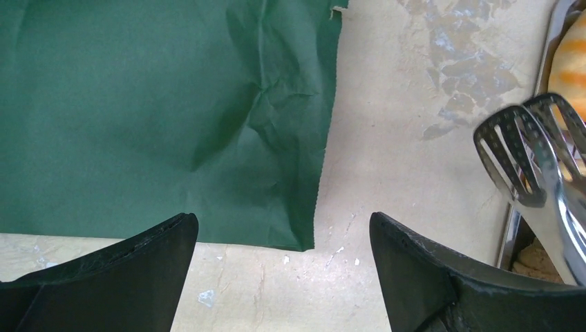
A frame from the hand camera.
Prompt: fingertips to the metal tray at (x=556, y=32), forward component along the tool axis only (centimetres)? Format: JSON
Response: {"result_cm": 21.8}

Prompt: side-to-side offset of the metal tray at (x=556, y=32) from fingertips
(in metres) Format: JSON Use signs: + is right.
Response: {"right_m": 0.267}

